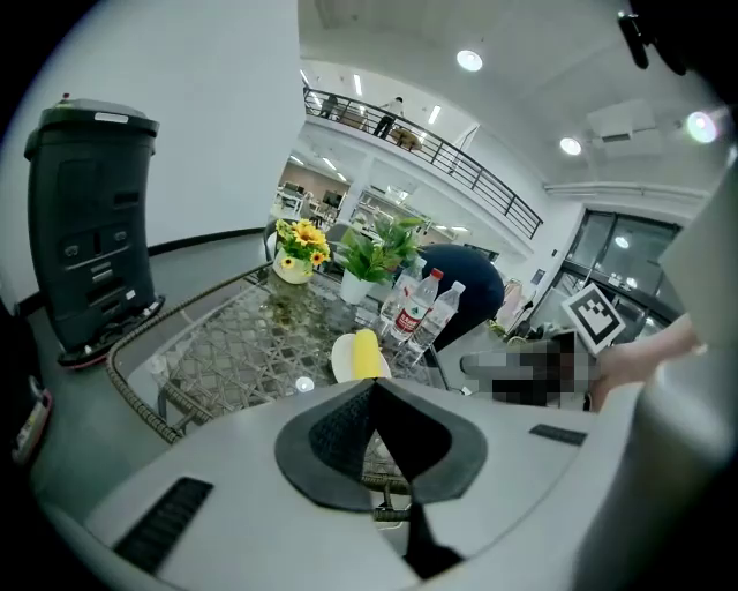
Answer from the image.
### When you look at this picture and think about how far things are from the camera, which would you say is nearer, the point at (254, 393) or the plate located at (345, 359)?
That would be the point at (254, 393).

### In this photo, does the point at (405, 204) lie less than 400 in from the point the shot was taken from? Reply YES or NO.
YES

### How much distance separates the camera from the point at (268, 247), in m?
The depth is 0.961 m.

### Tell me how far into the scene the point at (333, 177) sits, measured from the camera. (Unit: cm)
487.5 cm.

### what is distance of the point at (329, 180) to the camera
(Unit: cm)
490.9 cm, roughly.

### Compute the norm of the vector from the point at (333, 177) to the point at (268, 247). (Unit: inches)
Straight line: 206.4 in.

